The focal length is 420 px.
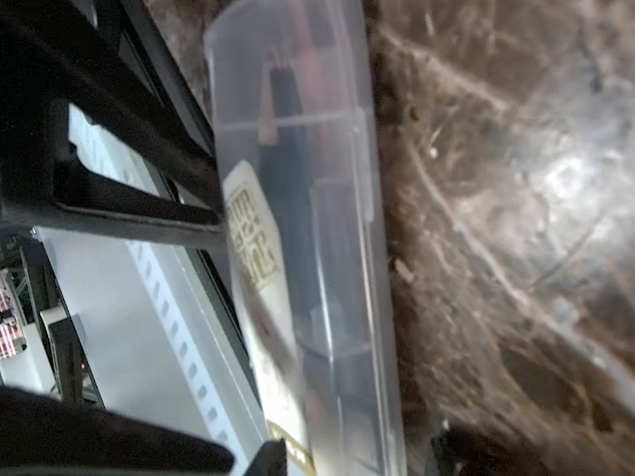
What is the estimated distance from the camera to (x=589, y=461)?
0.222 ft

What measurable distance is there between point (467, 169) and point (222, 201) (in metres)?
0.070

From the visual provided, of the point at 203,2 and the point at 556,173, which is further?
the point at 203,2

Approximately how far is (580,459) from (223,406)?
0.155 metres

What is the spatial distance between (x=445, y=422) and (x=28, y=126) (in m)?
0.118

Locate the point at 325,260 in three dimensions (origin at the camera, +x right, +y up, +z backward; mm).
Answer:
(2, -4, -89)

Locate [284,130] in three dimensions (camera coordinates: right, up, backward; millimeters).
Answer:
(-7, 21, -87)

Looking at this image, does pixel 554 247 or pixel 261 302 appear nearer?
pixel 554 247

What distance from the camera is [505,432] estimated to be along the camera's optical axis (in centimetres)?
8.0

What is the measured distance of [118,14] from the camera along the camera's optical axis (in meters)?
0.176

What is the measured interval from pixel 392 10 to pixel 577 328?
61 millimetres

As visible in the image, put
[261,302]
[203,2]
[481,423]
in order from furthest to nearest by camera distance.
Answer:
[203,2]
[261,302]
[481,423]

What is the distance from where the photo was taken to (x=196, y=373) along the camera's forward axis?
212 millimetres

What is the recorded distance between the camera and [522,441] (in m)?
0.077

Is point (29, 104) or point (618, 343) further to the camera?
point (29, 104)

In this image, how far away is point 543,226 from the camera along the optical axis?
0.208ft

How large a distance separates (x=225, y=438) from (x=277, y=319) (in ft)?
0.418

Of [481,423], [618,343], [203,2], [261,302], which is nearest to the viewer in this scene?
[618,343]

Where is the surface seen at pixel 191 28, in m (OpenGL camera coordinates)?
(-0.040, 0.063, -0.135)

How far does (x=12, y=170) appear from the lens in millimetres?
115

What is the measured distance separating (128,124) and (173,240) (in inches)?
1.55

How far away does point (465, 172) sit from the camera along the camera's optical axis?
72mm

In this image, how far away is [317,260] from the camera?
9.0cm
